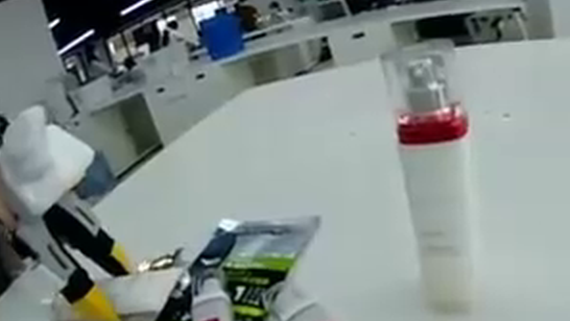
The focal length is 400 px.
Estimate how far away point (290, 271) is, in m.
0.337
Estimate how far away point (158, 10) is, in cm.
505.9
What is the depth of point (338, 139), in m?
0.577
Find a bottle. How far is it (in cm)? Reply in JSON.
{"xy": [432, 122], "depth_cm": 19.3}
